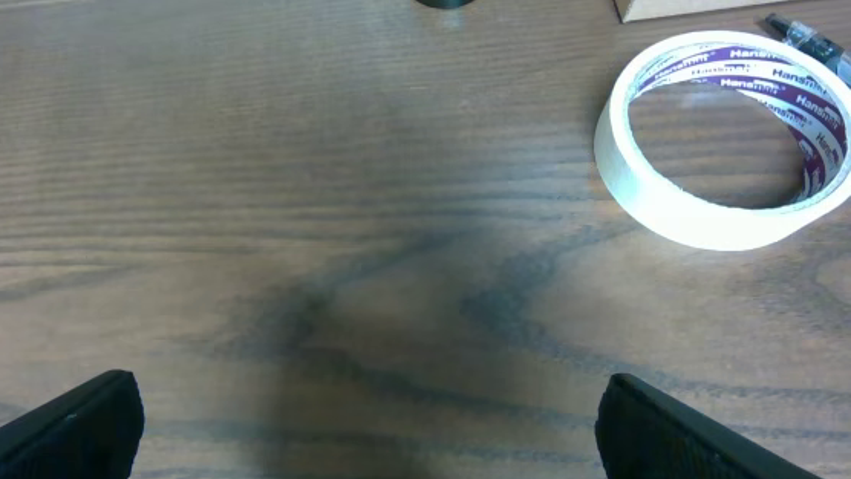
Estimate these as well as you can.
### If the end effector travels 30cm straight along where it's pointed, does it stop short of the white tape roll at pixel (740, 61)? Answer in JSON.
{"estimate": false}

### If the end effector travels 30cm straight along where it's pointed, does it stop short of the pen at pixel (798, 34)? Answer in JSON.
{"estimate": false}

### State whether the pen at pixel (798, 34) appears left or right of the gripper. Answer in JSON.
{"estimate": "right"}

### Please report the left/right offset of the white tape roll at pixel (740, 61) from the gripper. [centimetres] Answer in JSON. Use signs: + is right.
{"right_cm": 15.9}

